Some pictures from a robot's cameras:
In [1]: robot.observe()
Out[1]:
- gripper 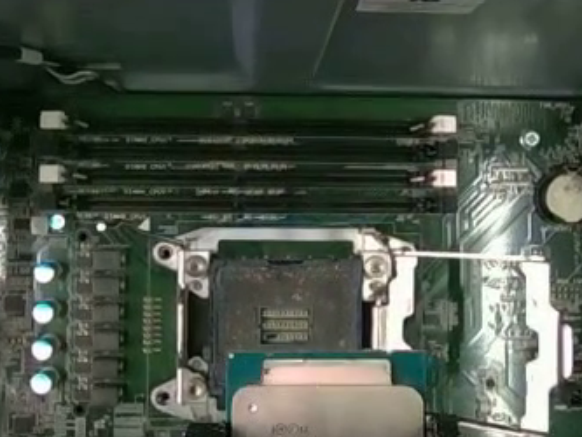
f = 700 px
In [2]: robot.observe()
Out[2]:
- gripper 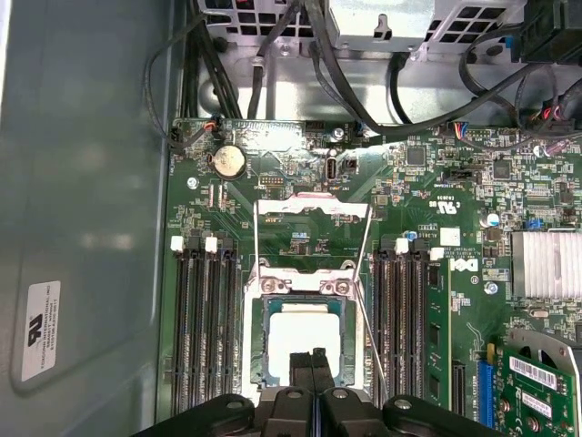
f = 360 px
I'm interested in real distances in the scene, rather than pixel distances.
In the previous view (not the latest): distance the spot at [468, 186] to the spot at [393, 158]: 1.3 inches
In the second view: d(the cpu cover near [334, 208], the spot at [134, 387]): 5.8 inches
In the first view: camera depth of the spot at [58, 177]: 9.9 inches
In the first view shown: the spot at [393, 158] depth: 10.8 inches
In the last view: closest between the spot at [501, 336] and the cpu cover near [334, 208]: The cpu cover near [334, 208]
